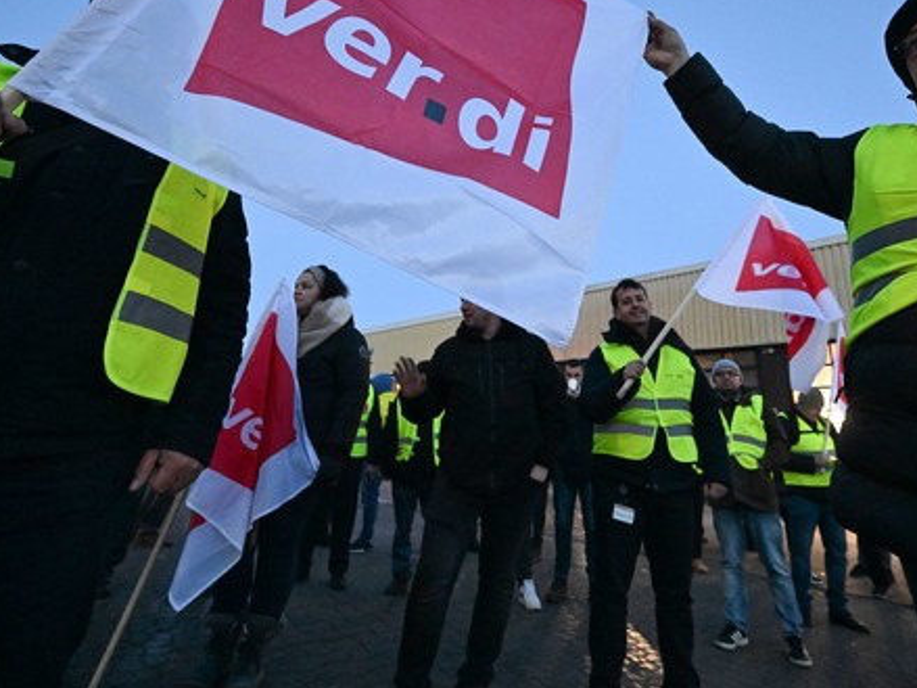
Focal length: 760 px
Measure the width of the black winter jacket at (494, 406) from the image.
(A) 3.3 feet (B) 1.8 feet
B
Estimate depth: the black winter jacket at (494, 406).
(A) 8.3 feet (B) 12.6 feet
A
